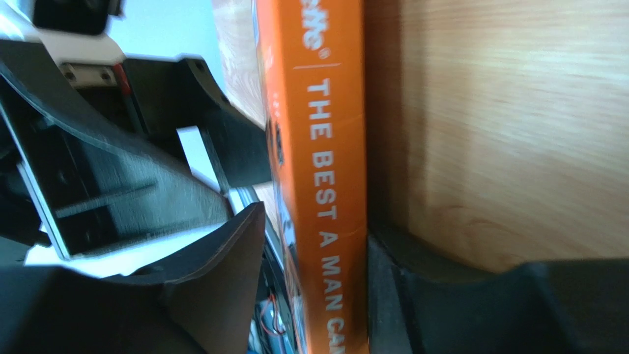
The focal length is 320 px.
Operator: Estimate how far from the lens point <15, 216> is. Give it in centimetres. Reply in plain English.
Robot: Relative to the camera, point <15, 216> sits at a depth of 21.4 cm.
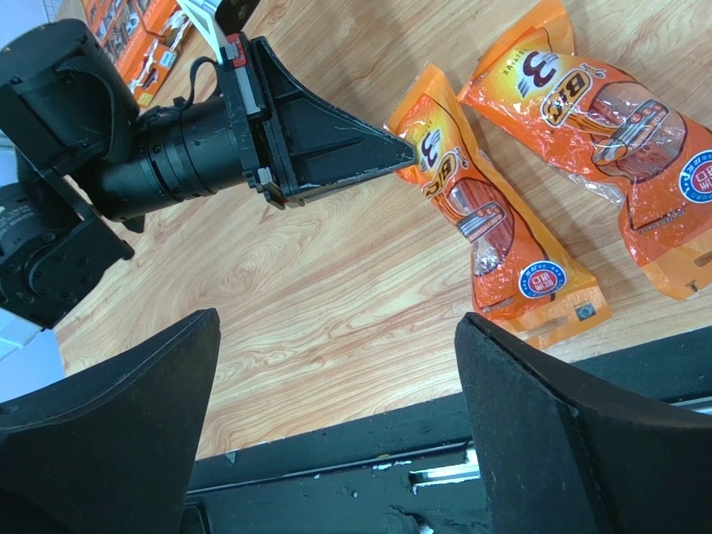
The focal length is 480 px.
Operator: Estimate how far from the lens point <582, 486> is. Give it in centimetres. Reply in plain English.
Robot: Relative to the camera, point <582, 486> sits at a depth of 7.3 cm.
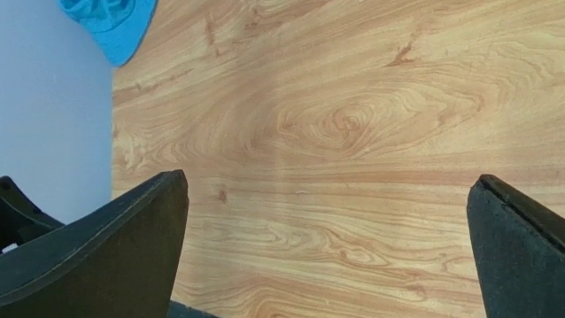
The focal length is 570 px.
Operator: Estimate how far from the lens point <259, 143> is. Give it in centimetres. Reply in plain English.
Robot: Relative to the camera, point <259, 143> sits at a depth of 50.3 cm.
